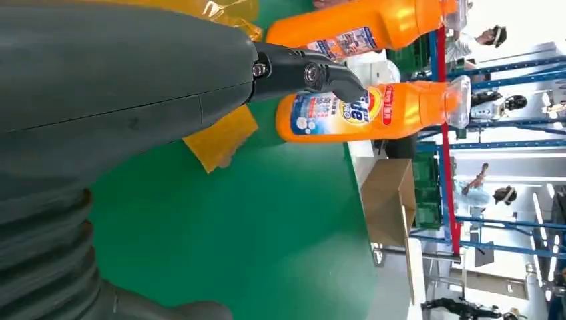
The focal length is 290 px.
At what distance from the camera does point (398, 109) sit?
39.5cm

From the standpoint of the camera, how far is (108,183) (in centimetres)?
25.7

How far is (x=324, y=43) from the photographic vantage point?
45.1 cm

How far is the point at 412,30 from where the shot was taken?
390mm

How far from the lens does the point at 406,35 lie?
0.395 metres

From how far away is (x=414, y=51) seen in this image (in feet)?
6.426

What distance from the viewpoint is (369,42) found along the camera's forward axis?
426 mm

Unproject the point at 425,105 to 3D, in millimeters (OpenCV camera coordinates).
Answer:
(190, -78, 391)

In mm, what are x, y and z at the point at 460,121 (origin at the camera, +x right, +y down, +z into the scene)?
(234, -55, 383)

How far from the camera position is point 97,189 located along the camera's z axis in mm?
248

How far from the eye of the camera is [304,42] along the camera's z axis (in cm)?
46.0
